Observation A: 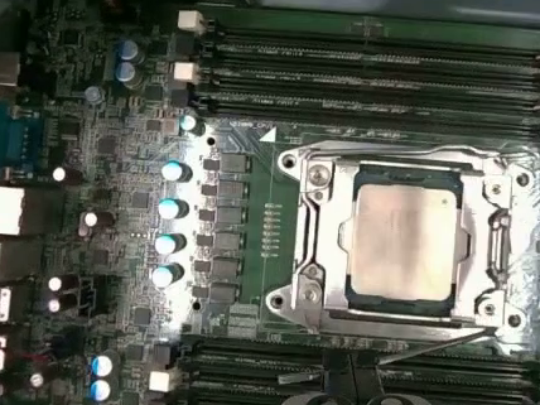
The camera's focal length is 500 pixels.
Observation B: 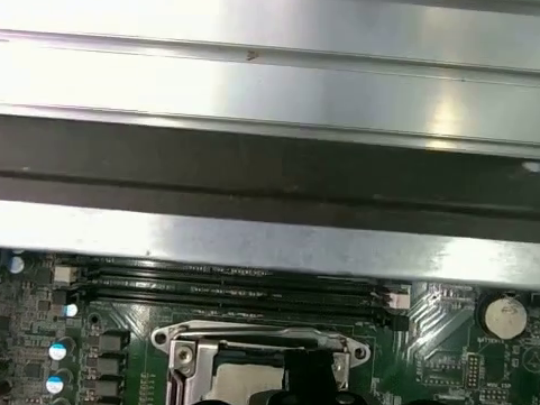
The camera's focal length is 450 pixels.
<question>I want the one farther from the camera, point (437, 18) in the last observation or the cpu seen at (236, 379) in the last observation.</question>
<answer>point (437, 18) in the last observation</answer>
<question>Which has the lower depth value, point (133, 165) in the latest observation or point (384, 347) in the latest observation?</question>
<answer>point (133, 165) in the latest observation</answer>
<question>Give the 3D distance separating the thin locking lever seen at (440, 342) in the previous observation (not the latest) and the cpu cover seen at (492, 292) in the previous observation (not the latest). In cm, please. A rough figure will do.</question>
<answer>3cm</answer>
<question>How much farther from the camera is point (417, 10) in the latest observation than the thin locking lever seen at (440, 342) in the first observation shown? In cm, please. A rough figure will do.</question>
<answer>5cm</answer>
